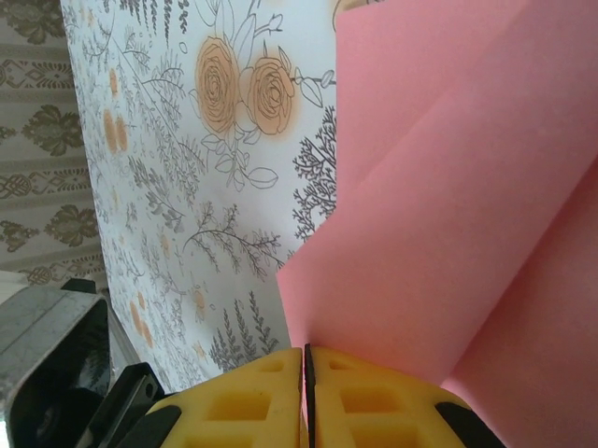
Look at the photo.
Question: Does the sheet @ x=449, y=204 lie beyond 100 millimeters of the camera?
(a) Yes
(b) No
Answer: b

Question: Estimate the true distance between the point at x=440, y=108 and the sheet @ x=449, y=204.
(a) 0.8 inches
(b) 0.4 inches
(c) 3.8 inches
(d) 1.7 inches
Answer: a

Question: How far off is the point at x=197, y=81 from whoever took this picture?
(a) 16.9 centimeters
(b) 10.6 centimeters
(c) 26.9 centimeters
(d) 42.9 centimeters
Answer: a

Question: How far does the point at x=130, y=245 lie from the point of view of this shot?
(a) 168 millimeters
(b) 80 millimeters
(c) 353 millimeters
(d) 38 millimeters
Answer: c

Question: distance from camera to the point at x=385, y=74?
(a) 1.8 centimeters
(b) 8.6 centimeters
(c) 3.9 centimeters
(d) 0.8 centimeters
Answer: b

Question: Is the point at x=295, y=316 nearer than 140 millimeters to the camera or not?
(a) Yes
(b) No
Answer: a

